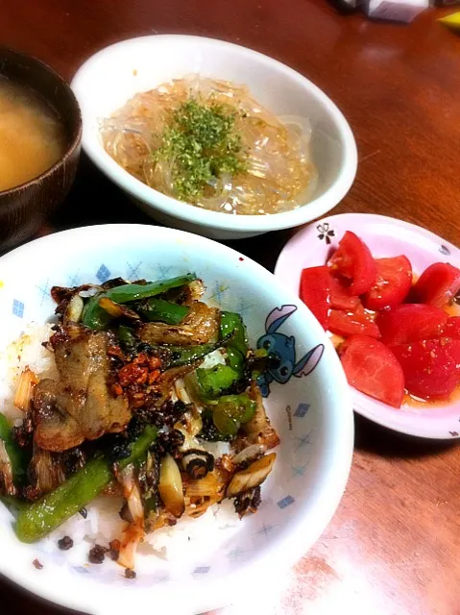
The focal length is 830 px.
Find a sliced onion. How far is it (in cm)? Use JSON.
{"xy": [171, 486], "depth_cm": 31.6}
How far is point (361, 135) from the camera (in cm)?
54.5
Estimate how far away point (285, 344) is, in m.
0.359
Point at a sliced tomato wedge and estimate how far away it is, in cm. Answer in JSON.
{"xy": [373, 369], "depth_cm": 38.8}
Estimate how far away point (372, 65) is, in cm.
61.7
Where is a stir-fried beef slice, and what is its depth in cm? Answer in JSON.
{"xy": [79, 396], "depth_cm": 31.4}
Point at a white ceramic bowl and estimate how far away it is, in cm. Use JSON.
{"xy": [228, 65], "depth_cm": 48.9}
